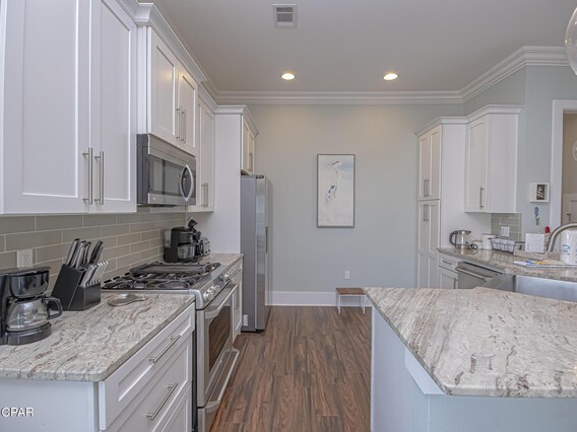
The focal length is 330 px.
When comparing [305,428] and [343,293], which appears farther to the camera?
[343,293]

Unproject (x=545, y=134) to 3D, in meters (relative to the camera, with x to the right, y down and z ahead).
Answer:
(2.59, -0.83, 3.37)

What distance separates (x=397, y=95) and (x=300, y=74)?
1.47 m

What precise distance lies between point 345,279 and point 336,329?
1004 millimetres

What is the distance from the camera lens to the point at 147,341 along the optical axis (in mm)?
1243

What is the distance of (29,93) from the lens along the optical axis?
1056 mm

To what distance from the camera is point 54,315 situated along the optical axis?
136 centimetres

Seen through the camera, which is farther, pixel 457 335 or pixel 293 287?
pixel 293 287

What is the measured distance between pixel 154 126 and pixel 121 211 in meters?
0.54

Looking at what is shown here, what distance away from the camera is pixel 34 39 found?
1067mm

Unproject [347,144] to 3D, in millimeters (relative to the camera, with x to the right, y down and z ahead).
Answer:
(825, -995, 4605)

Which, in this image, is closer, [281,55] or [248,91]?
[281,55]

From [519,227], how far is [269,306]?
3.00 meters

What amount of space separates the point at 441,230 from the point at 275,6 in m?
2.90

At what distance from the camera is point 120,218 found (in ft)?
7.28

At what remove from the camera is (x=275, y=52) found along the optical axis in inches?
132

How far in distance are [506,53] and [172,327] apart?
13.1 ft

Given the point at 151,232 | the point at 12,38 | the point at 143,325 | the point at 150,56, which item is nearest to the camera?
the point at 12,38

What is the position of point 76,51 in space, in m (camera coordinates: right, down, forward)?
(-0.83, -0.64, 1.28)

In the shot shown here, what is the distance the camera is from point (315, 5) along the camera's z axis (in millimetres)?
2596

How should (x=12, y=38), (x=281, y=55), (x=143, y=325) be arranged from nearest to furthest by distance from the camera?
(x=12, y=38), (x=143, y=325), (x=281, y=55)

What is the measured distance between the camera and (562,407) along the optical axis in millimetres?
1133

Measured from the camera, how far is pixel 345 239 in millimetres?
4641
